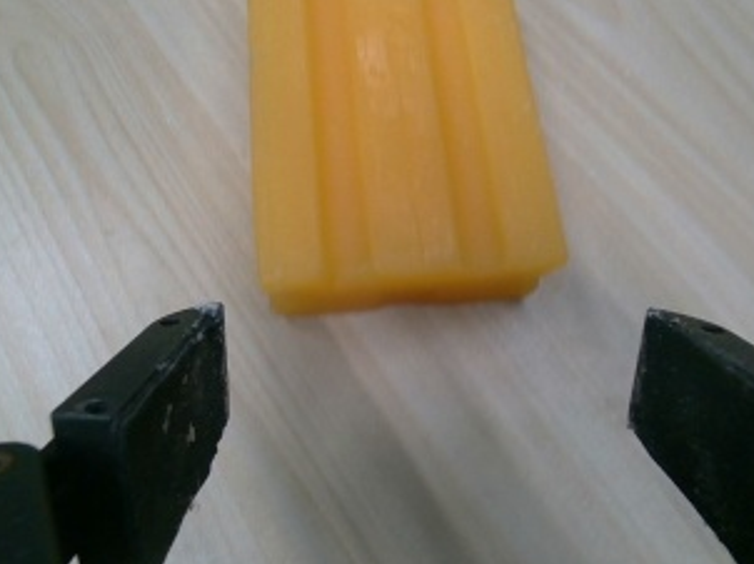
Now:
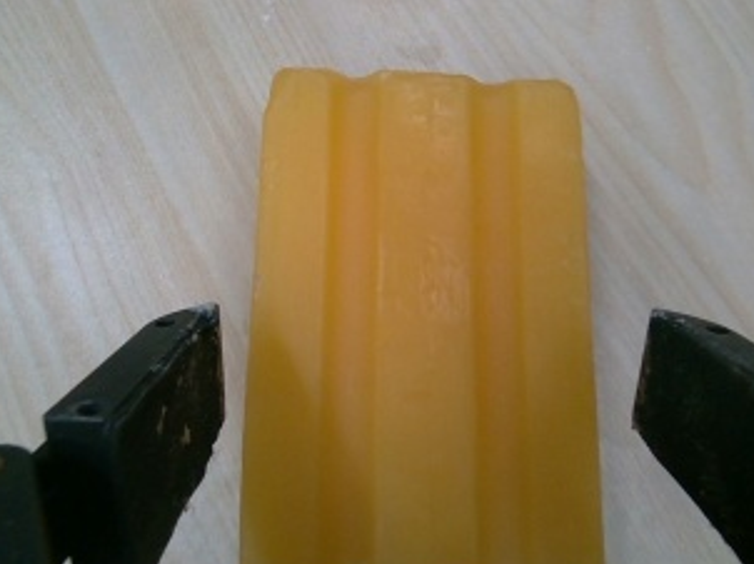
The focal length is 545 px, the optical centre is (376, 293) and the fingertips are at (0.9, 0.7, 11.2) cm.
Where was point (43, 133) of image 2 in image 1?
[54, 20]
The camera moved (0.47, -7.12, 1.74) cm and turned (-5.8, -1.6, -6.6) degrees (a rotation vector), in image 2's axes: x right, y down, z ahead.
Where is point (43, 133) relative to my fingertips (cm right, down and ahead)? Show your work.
In image 1: (54, 20)
Lens distortion: small
Corrected for the turn = (54, 20) rotated by (5.8, 1.6, 6.6) degrees = (93, -85)
Shift in y = -85 − 133 = -218 px
Pixels from centre = -85 − 293 = -378 px
Depth = (focal length × move down − pixels from centre × move ahead) ÷ shift = (545 × (-7.12) − (-378) × 1.74) ÷ (-218) = (-3880.4 − (-657.72)) ÷ (-218) = -3222.68 ÷ (-218) = 14.8 cm
Right of the camera = (x − centre x) × depth ÷ focal length = (43 − 376) × 14.8 ÷ 545 = -9.0 cm
Down from the camera = (y − centre y) × depth ÷ focal length = (133 − 293) × 14.8 ÷ 545 = -4.3 cm
From the fingertips = (right, down, depth) − fingertips = (-9.0, -4.3, 14.8) − (0.9, 0.7, 11.2) = (-9.9, -5.0, 3.6) cm
Is that point where the fingertips would close? no
